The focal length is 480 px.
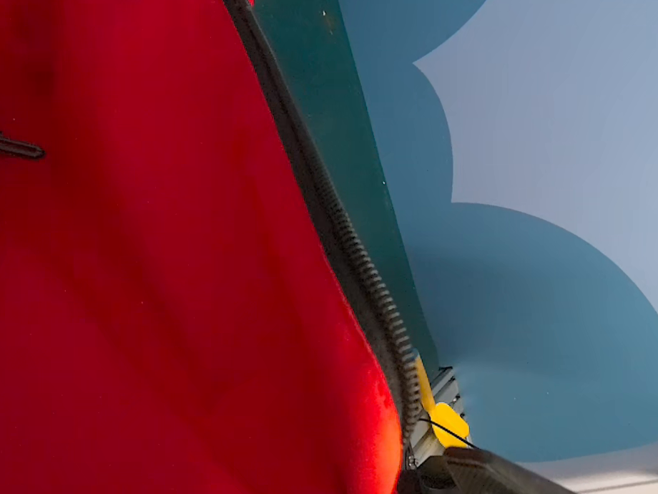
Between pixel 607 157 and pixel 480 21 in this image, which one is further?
pixel 480 21

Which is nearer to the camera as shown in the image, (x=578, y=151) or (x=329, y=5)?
(x=578, y=151)

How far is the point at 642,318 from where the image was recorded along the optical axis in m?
0.621

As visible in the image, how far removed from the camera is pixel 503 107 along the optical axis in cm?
68.9

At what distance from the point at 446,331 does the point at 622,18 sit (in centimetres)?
47.5

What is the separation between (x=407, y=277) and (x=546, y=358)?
237mm

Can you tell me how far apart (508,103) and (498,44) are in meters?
0.078

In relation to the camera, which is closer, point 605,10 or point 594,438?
point 605,10

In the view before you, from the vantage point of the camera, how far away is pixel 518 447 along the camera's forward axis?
735 mm

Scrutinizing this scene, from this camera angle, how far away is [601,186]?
63.2 centimetres

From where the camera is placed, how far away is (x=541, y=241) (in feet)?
2.238

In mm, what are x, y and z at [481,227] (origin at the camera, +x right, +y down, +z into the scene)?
(237, -25, 727)

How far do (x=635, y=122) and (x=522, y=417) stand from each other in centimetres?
42.9

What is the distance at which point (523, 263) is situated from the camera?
0.700m

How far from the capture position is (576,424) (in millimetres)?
682

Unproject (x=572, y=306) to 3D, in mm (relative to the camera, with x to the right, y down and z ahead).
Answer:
(354, 82, 667)

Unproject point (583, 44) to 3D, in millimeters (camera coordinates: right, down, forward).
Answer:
(340, -248, 627)

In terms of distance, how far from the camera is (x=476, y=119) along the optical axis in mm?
712

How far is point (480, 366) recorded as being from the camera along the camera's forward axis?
2.466 ft

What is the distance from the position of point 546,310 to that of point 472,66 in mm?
353

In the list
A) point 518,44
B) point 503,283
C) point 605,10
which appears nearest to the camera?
point 605,10

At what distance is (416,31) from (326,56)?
160mm

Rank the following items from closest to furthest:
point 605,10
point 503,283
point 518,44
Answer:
point 605,10 < point 518,44 < point 503,283
